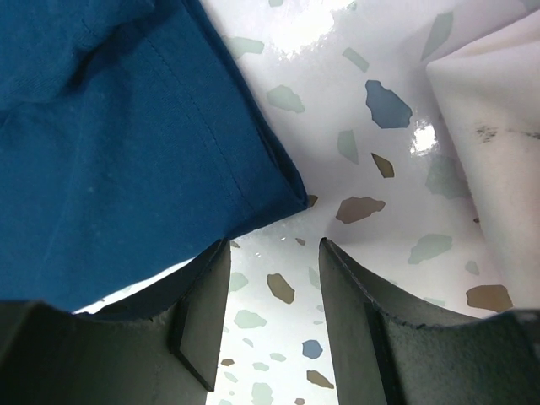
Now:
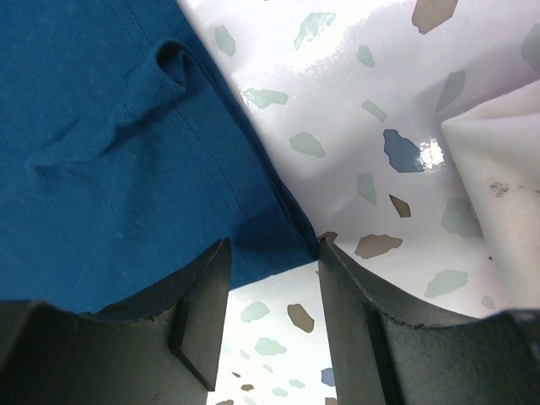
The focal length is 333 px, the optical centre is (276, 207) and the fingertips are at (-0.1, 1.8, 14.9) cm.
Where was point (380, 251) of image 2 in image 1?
[362, 215]
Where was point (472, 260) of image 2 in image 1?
[456, 223]
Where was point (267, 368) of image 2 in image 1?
[247, 341]
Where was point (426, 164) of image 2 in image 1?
[411, 118]
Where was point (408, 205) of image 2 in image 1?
[392, 164]
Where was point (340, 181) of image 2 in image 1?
[320, 139]
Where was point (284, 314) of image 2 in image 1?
[264, 284]
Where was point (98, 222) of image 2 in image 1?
[67, 177]
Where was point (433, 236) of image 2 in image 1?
[417, 198]
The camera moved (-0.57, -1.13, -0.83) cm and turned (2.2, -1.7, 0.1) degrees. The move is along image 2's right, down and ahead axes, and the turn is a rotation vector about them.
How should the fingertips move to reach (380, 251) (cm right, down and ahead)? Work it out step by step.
Match in image 1: (362, 215)
Lens distortion: small
Corrected for the turn = (362, 215) rotated by (-2.2, 1.7, -0.1) degrees = (373, 228)
Parallax in y = 228 - 251 = -23 px
Pixels from centre = 228 - 207 = 21 px
Depth = (focal length * move down - pixels from centre * move ahead) / parallax = (333 * (-1.13) - 21 * (-0.83)) / (-23) = (-376.29 - (-17.43)) / (-23) = -358.86 / (-23) = 15.6 cm
Right of the camera = (x - centre x) * depth / focal length = (380 - 276) * 15.6 / 333 = 4.9 cm
Down from the camera = (y - centre y) * depth / focal length = (251 - 207) * 15.6 / 333 = 2.1 cm
Offset = (right, down, depth) - fingertips = (4.9, 2.1, 15.6) - (-0.1, 1.8, 14.9) = (5.0, 0.3, 0.7) cm
Would the fingertips close on that exact spot? maybe
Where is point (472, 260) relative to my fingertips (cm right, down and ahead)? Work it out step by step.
Match in image 1: (456, 223)
Lens distortion: small
Corrected for the turn = (456, 223) rotated by (-2.2, 1.7, -0.1) degrees = (470, 236)
Parallax in y = 236 - 260 = -24 px
Pixels from centre = 236 - 207 = 29 px
Depth = (focal length * move down - pixels from centre * move ahead) / parallax = (333 * (-1.13) - 29 * (-0.83)) / (-24) = (-376.29 - (-24.07)) / (-24) = -352.22 / (-24) = 14.7 cm
Right of the camera = (x - centre x) * depth / focal length = (472 - 276) * 14.7 / 333 = 8.7 cm
Down from the camera = (y - centre y) * depth / focal length = (260 - 207) * 14.7 / 333 = 2.3 cm
Offset = (right, down, depth) - fingertips = (8.7, 2.3, 14.7) - (-0.1, 1.8, 14.9) = (8.8, 0.5, -0.2) cm
Would the fingertips close on that exact spot? no
